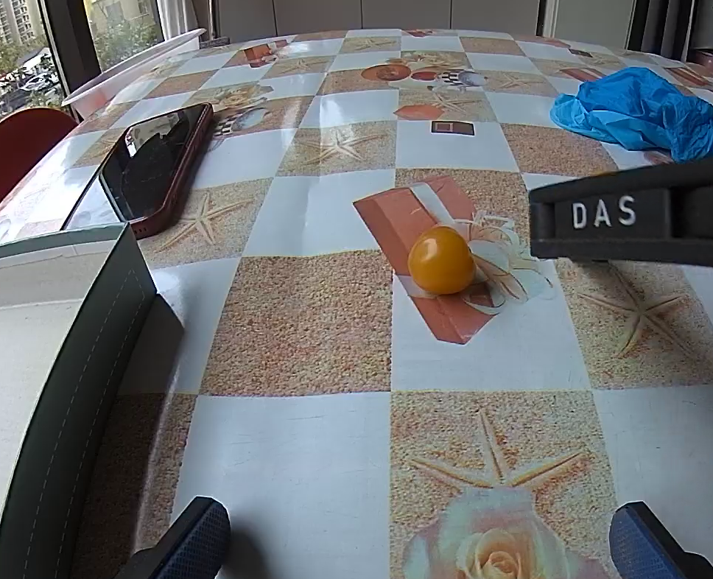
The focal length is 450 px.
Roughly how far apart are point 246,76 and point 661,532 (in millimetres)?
451

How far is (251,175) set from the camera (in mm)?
240

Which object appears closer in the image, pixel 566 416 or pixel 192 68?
pixel 566 416

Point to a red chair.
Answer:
(20, 154)

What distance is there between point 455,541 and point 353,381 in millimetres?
57

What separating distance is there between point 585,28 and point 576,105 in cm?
126.3

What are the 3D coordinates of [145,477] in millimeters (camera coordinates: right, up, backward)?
(-66, -53, -119)

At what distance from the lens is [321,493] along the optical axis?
0.112 m

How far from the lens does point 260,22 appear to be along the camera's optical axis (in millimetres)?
1337

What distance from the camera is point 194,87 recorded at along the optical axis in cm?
39.9

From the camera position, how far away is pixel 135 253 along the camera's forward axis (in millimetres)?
160

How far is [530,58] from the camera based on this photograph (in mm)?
397

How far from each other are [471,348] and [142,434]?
0.111 metres

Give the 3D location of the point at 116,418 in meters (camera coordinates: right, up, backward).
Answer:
(-0.084, -0.040, -0.137)

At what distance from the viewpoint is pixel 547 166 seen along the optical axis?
22.5 cm

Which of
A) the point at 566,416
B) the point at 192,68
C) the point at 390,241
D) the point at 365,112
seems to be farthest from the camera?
the point at 192,68

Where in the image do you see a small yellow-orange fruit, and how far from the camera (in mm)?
[442,261], 149 mm

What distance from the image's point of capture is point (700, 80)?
398 millimetres

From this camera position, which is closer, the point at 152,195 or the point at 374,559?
the point at 374,559
